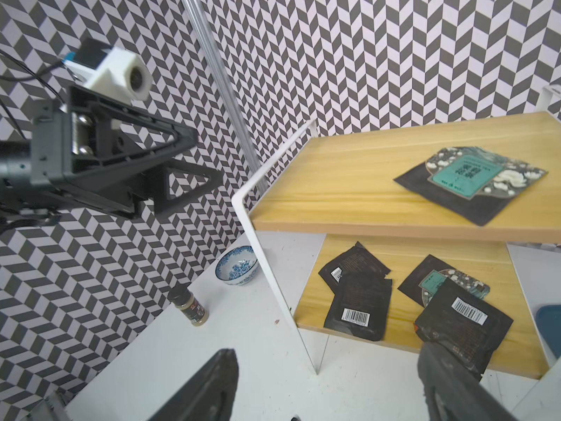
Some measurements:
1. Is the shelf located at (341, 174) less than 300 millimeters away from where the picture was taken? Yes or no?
Yes.
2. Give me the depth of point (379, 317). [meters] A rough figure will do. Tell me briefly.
The distance from the camera to point (379, 317) is 0.28 meters.
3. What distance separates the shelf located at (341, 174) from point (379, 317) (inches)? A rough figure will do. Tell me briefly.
Measured point to point, the shelf located at (341, 174) and point (379, 317) are 7 inches apart.
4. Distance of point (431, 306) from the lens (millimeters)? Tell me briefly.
From where the picture was taken, point (431, 306) is about 266 millimeters away.
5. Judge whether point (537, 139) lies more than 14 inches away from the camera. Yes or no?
No.
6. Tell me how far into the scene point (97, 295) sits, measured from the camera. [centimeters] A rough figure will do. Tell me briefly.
Point (97, 295) is at a depth of 60 centimeters.
